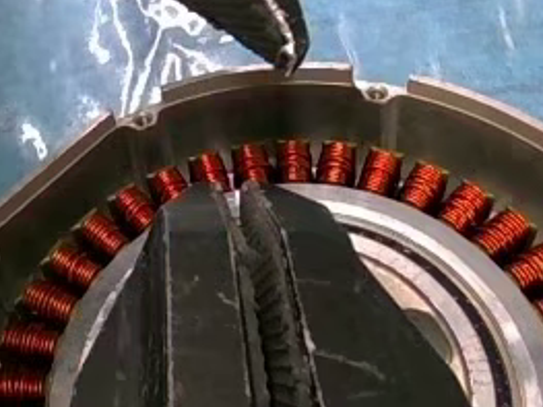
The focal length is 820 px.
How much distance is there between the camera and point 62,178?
0.12m

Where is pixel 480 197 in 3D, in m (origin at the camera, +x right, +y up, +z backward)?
(0.028, 0.001, -0.119)

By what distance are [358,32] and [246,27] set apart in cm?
7.6

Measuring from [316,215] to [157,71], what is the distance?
90 mm

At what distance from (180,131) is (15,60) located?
0.07 m

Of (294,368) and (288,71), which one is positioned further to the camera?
(288,71)

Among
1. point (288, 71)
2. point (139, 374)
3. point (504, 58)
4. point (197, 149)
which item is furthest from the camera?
point (504, 58)

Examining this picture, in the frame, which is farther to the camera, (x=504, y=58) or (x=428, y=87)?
(x=504, y=58)

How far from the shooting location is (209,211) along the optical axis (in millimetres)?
95

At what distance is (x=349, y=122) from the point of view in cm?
12.5

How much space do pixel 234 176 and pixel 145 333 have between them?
56 mm

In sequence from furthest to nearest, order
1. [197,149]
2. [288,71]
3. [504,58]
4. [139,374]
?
[504,58]
[197,149]
[288,71]
[139,374]

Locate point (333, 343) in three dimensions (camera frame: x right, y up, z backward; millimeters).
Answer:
(5, -11, -69)

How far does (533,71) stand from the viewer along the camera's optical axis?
0.17 metres

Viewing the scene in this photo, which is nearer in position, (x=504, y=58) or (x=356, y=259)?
(x=356, y=259)

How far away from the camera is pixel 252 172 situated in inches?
4.82

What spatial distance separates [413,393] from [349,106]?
6.4 cm

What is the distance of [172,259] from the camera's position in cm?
7.9

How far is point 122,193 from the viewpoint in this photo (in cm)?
12.1

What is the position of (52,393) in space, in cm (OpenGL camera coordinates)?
(-2.9, -2.5, -10.6)

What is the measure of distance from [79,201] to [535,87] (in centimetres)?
9.5

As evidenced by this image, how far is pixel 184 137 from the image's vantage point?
0.405 feet

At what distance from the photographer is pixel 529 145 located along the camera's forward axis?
118 millimetres
